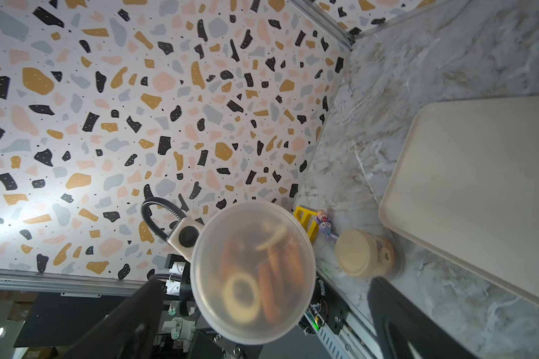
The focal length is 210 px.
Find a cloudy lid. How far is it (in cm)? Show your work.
Location: (253, 272)
Endpoints: (191, 276), (314, 269)
Span in pixels = sqrt((314 - 191)^2 + (276 - 269)^2) = 123 px
Real span ≈ 8.3 cm
Depth = focal length * real span / span in pixels = 210 * 8.3 / 123 = 14.2 cm
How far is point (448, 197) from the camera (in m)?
0.39
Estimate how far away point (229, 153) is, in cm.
74.6
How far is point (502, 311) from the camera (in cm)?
29.8
